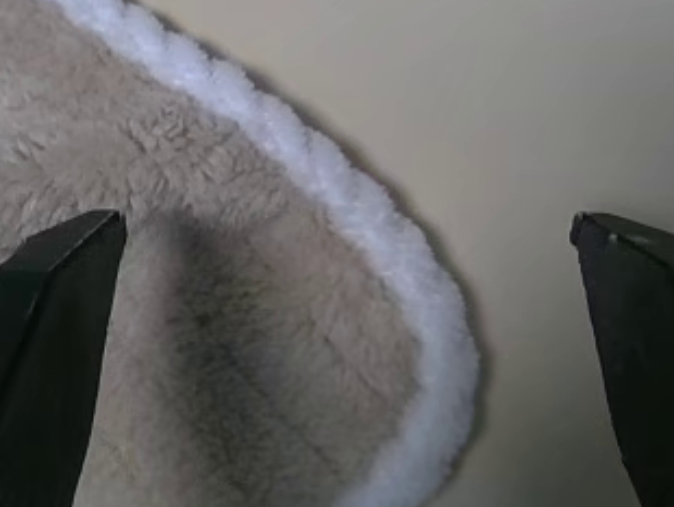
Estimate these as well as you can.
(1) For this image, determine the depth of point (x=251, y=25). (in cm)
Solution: 15.6 centimeters
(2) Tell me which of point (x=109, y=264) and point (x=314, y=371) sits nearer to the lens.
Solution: point (x=109, y=264)
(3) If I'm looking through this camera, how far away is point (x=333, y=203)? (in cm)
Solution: 15.5 centimeters
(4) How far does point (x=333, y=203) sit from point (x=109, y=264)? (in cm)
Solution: 4.9 centimeters
